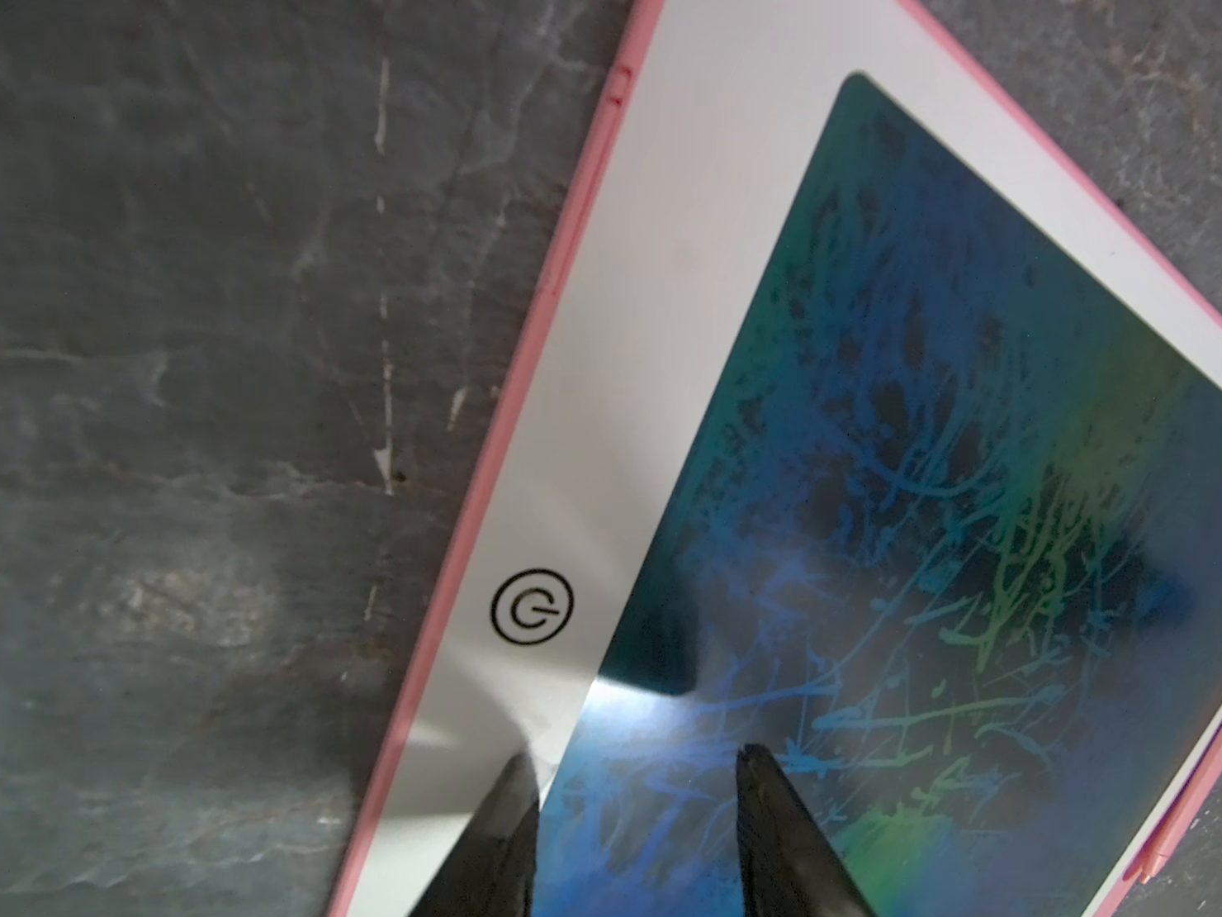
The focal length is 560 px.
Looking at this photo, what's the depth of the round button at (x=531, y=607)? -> 8.8 cm.
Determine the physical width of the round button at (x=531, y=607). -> 1.3 cm.
